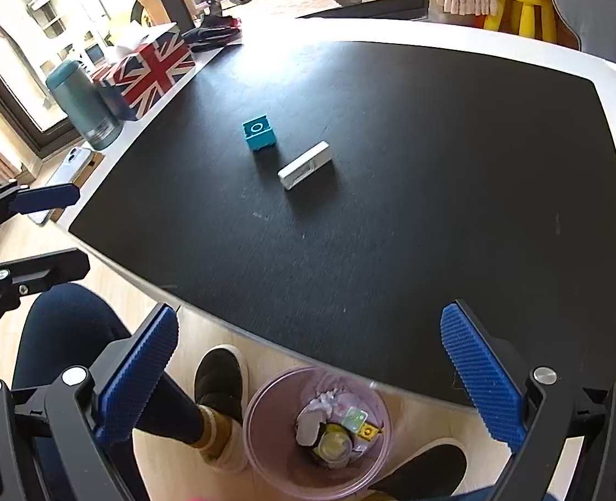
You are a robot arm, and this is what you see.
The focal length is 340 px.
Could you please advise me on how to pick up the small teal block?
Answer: Grip it gently by two opposite sides and lift it straight up.
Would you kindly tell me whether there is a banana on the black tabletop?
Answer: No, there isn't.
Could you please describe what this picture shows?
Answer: Blue-padded gripper fingers frame a black-topped table with a couple of small objects and some household items on it, while a person's legs and a bin can be seen below.
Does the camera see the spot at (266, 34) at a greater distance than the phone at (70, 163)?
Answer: Yes
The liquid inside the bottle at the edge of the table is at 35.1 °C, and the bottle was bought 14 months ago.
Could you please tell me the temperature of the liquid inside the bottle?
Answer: The liquid inside the bottle is at 35.1 °C.
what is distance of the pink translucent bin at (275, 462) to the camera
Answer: 0.461 m
